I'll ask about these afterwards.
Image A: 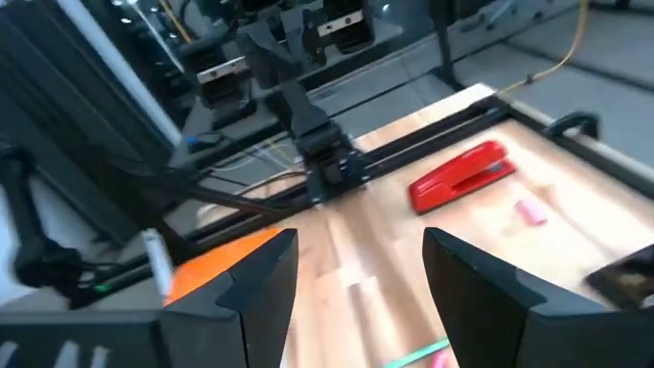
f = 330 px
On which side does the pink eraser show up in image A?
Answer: right
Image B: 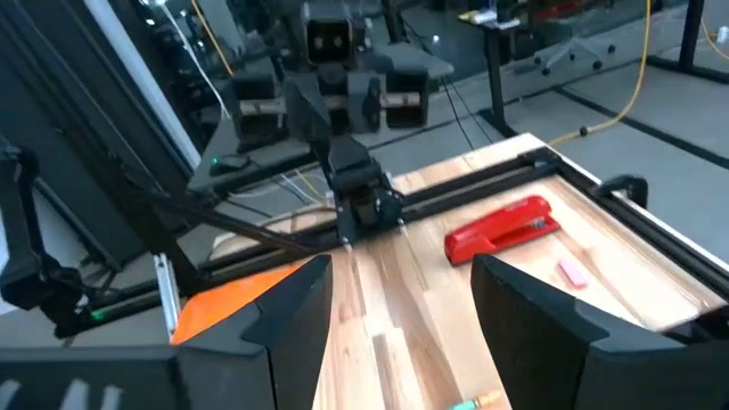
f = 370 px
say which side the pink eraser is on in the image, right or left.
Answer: right
